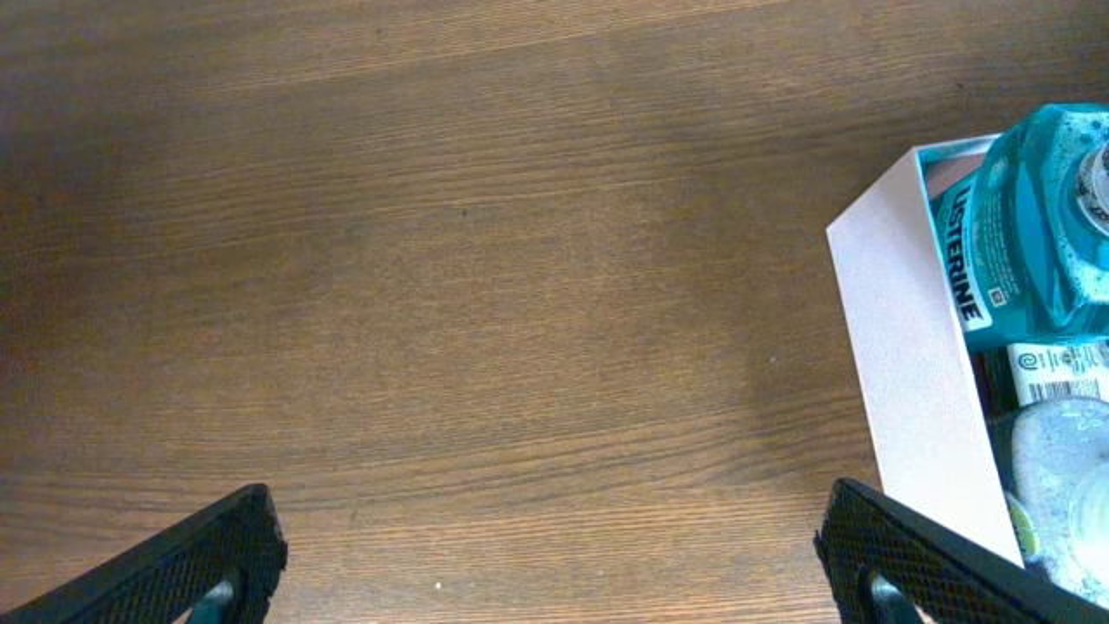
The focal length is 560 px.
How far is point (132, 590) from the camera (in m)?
0.063
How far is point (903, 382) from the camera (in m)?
0.247
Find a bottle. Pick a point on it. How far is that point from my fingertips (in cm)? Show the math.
Where the fingertips would meet: at (550, 512), depth ≈ 9.5 cm
Bottle: at (1023, 215), depth ≈ 18.0 cm
Ahead = object depth − fingertip depth = 18.0 − 9.5 = 8.5 cm
Right of the fingertips ≈ 15.2 cm
Down from the fingertips ≈ -6.5 cm
Straight-line distance = √(ahead² + right² + down²) = √(8.5² + 15.2² + (-6.5)²) = 18.6 cm
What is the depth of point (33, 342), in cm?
35.3
